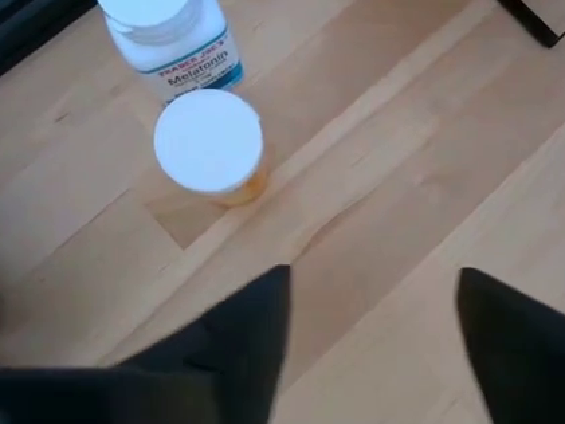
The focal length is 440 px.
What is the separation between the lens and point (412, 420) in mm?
228

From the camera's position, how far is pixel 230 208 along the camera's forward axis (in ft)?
0.82

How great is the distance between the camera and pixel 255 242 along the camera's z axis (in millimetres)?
246

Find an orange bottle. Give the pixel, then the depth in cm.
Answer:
(211, 148), 18.6 cm

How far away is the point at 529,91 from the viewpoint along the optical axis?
0.803 ft

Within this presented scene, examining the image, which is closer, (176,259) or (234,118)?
(234,118)

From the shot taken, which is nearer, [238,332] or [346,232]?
[238,332]

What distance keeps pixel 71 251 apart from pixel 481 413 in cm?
24.2

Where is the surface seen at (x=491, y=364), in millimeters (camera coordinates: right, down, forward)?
(41, 30, 79)

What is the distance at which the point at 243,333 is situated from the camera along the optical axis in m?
0.07

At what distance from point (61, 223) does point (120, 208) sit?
3.3 cm

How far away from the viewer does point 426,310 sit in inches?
9.22

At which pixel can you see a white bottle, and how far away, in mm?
[165, 24], 181 mm

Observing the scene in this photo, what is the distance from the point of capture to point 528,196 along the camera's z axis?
0.24 m

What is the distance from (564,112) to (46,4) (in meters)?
0.30

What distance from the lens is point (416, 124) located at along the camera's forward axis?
9.74 inches

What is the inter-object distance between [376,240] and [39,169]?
0.19 metres

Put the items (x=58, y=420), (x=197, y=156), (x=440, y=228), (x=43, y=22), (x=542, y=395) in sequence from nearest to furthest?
1. (x=58, y=420)
2. (x=542, y=395)
3. (x=197, y=156)
4. (x=440, y=228)
5. (x=43, y=22)

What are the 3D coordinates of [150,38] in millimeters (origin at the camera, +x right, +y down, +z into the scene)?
(-53, -71, 186)
